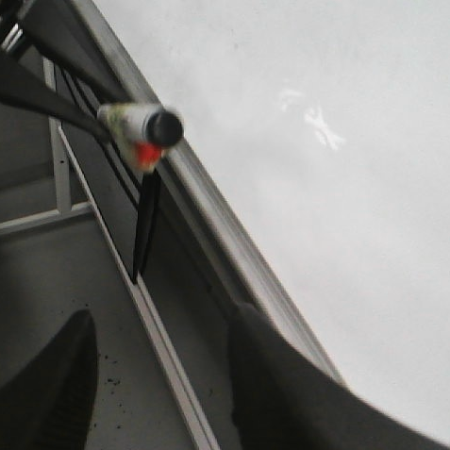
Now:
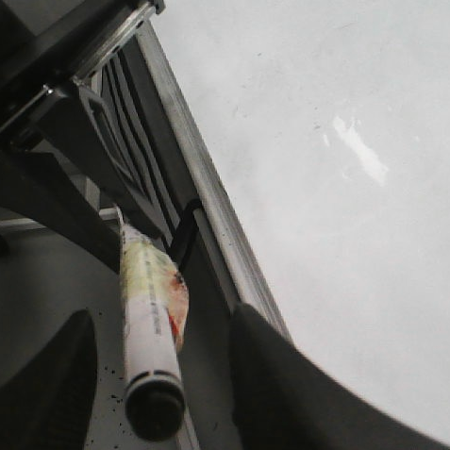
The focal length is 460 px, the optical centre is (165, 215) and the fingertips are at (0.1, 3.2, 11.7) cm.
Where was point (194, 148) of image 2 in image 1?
[141, 90]
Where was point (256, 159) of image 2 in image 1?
[192, 87]
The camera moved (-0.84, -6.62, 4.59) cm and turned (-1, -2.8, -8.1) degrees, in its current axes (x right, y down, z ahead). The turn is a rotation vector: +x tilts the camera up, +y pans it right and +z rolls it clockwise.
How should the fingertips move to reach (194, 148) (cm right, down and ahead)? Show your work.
Same point in image 1: (141, 90)
Lens distortion: small
Without the rotation = (141, 90) rotated by (1, 2.8, 8.1) degrees = (182, 81)
Disparity in y = 81 - 148 = -67 px
Pixels from centre = 81 - 215 = -134 px
Depth = (focal length × move down - pixels from centre × move ahead) / disparity = (460 × (-6.62) - (-134) × 4.59) / (-67) = (-3045.2 - (-615.06)) / (-67) = -2430.14 / (-67) = 36.3 cm
Right of the camera = (x - centre x) × depth / focal length = (194 - 165) × 36.3 / 460 = 2.3 cm
Down from the camera = (y - centre y) × depth / focal length = (148 - 215) × 36.3 / 460 = -5.3 cm
From the fingertips = (right, down, depth) - fingertips = (2.3, -5.3, 36.3) - (0.1, 3.2, 11.7) = (2.2, -8.5, 24.6) cm
Between the fingers? no
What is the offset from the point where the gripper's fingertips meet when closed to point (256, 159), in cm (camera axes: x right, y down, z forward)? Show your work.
Same point in image 1: (192, 87)
Lens distortion: small
Without the rotation = (192, 87) rotated by (1, 2.8, 8.1) degrees = (233, 84)
Disparity in y = 84 - 159 = -75 px
Pixels from centre = 84 - 215 = -131 px
Depth = (focal length × move down - pixels from centre × move ahead) / disparity = (460 × (-6.62) - (-131) × 4.59) / (-75) = (-3045.2 - (-601.29)) / (-75) = -2443.91 / (-75) = 32.6 cm
Right of the camera = (x - centre x) × depth / focal length = (256 - 165) × 32.6 / 460 = 6.4 cm
Down from the camera = (y - centre y) × depth / focal length = (159 - 215) × 32.6 / 460 = -4.0 cm
From the fingertips = (right, down, depth) - fingertips = (6.4, -4.0, 32.6) - (0.1, 3.2, 11.7) = (6.3, -7.2, 20.9) cm
Between the fingers? no
